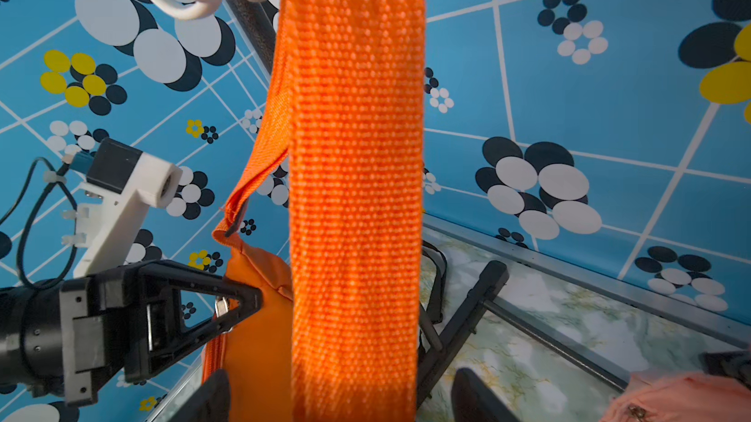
EE vertical move in image to aim at the orange strap located at column 345, row 96 = up
the orange strap located at column 345, row 96 forward separation from fingertips along the gripper's pointing direction = 1.4 cm
the orange strap located at column 345, row 96 offset from gripper (L/R) = right 0.2 cm
